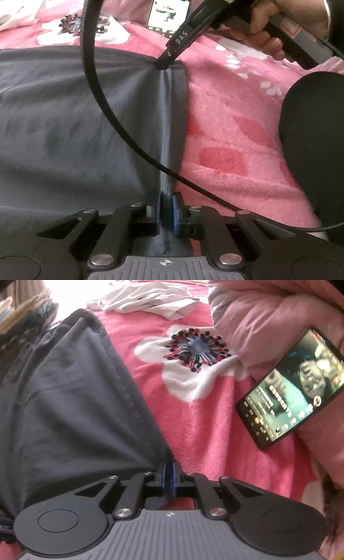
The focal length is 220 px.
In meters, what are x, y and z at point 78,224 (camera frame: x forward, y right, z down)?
(0.077, -0.038, 0.034)

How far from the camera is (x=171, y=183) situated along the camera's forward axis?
0.500 feet

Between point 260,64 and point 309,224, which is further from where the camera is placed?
point 260,64

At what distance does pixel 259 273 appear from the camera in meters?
0.05

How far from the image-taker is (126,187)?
5.69 inches

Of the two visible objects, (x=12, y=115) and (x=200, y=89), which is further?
(x=200, y=89)

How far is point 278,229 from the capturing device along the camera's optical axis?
0.251 ft

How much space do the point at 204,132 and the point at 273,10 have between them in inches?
5.98

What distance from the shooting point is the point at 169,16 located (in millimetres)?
375

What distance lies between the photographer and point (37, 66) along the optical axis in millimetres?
231

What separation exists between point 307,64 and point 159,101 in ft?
0.58

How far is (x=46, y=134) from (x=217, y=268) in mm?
169

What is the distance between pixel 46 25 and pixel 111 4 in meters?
0.15

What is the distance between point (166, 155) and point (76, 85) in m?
0.12

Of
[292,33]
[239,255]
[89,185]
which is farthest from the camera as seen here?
[292,33]

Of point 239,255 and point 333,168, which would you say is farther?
point 333,168

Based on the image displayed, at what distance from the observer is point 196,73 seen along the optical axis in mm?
286

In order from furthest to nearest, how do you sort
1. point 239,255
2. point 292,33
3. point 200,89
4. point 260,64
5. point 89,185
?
point 260,64
point 200,89
point 292,33
point 89,185
point 239,255

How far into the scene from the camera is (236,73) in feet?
1.02

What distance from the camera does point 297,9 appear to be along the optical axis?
6.61 inches

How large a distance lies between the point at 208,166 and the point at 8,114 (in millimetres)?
201

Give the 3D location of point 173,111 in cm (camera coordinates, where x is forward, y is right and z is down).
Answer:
(21.4, 0.2, -2.8)

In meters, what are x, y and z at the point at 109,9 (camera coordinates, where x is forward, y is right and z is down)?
(0.381, -0.128, -0.276)
